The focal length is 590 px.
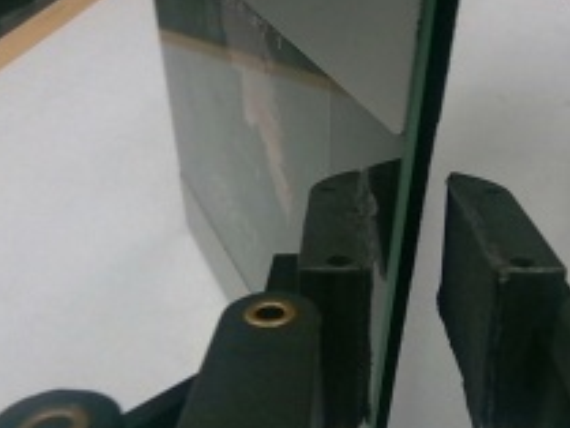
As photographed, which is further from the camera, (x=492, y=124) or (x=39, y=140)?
(x=39, y=140)

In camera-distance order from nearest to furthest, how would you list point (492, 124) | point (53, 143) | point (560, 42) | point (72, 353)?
point (72, 353) < point (492, 124) < point (560, 42) < point (53, 143)

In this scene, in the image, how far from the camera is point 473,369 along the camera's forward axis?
0.09 m

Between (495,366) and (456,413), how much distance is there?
0.376 ft

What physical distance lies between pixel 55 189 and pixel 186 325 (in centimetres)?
13.2

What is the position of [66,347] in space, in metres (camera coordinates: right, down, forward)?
(-0.086, 0.054, 0.248)

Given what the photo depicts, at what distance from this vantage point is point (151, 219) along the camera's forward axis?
0.958 feet

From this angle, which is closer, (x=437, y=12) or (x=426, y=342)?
(x=437, y=12)

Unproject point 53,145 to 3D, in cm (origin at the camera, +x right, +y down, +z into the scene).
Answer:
(-12.9, -3.8, 36.0)

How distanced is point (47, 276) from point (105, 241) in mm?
29

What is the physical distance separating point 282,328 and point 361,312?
13 millimetres

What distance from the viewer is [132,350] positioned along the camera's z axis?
238 millimetres

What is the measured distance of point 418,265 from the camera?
22.9 cm

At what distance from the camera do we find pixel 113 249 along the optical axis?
0.28 metres

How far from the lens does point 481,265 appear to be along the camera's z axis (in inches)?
3.23

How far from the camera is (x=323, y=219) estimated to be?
3.60 inches

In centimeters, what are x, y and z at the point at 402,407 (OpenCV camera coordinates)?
(3.9, 6.4, 18.9)

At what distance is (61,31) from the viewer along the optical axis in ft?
1.55

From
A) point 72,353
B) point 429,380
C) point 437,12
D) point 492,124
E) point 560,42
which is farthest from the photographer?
point 560,42

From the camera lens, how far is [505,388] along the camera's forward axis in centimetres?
8.0

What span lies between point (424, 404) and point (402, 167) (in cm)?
12.8

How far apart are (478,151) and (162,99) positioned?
0.19m

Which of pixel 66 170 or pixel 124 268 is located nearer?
pixel 124 268
